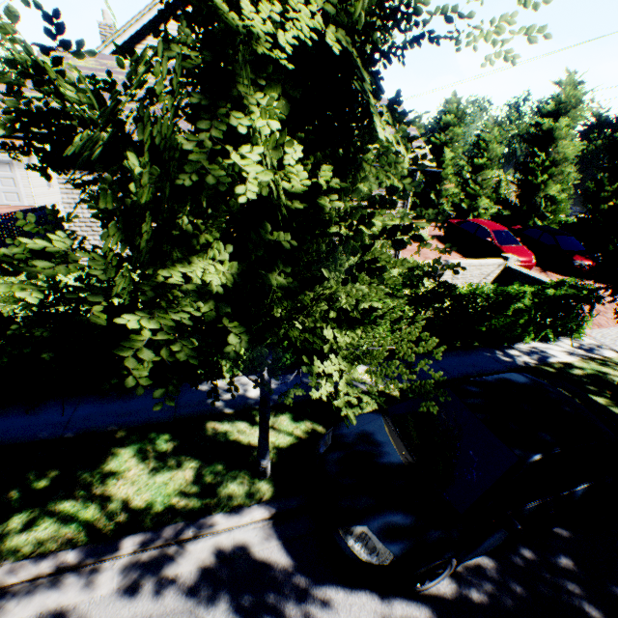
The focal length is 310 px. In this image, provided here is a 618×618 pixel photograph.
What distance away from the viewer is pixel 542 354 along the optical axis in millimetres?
8812

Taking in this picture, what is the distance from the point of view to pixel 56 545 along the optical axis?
3697mm

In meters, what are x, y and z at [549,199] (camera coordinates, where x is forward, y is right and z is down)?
(21.86, 17.04, -7.75)

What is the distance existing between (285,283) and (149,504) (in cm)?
404

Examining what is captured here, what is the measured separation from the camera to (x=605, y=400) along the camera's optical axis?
23.0 ft

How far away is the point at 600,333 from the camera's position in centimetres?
1066

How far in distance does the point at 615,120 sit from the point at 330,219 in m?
110

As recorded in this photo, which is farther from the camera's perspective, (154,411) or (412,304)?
(412,304)

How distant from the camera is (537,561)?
3941 mm

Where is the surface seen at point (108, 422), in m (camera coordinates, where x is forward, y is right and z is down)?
(5.53, -3.59, 2.03)

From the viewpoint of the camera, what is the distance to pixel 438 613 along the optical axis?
3398 mm

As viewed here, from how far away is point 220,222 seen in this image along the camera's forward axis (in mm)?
2020

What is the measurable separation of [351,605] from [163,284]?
3985mm

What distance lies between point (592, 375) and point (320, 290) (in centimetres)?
891

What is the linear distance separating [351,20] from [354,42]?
0.13m

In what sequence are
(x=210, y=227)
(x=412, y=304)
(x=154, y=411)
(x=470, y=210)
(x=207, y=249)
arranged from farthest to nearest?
(x=470, y=210), (x=412, y=304), (x=154, y=411), (x=207, y=249), (x=210, y=227)

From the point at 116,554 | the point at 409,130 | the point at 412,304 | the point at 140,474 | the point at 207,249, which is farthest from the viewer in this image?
the point at 409,130

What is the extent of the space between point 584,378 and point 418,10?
9.34m

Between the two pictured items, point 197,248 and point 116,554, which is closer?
point 197,248

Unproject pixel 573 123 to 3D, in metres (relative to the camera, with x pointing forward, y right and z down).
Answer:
(20.67, 17.67, -12.44)

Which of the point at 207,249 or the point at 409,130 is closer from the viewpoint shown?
the point at 207,249

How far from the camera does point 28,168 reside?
2518 millimetres

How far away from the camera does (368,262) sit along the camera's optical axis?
2100mm
